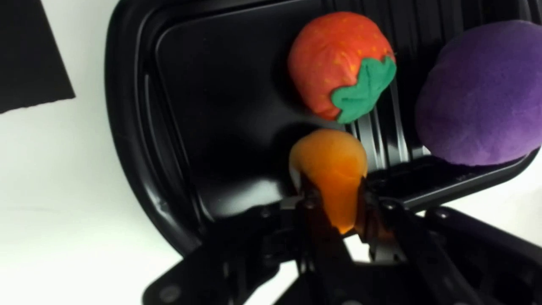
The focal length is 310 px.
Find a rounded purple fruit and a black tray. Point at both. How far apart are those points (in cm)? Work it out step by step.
Rounded purple fruit: pixel (487, 93), depth ≈ 15.1 cm
Black tray: pixel (225, 81), depth ≈ 17.7 cm
Offset in the image plane ≈ 13.2 cm
Depth offset = 17.7 - 15.1 = 2.6 cm
Total distance = sqrt(offset in the image plane^2 + depth offset^2) = sqrt(13.2^2 + 2.6^2) = 13.5 cm
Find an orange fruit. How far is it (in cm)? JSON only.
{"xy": [330, 148], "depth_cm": 15.6}
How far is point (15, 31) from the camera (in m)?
0.153
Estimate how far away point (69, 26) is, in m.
0.158
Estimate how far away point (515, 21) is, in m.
0.158
